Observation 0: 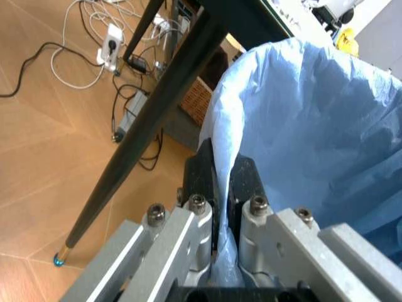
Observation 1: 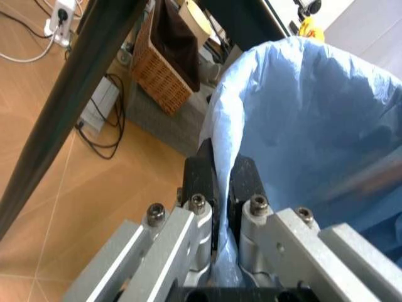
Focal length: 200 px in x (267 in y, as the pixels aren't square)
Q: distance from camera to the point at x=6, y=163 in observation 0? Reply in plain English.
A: The range from the camera to the point at x=6, y=163 in observation 0 is 675 millimetres.
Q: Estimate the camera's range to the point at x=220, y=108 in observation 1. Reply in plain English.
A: Seen from the camera, the point at x=220, y=108 in observation 1 lies at a depth of 112 millimetres.
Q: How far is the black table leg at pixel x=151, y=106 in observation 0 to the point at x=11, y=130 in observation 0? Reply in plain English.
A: Taking depth into account, the black table leg at pixel x=151, y=106 in observation 0 and the point at x=11, y=130 in observation 0 are 693 millimetres apart.
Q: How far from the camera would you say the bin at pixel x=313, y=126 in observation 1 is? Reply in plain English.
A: The bin at pixel x=313, y=126 in observation 1 is at a depth of 200 millimetres.
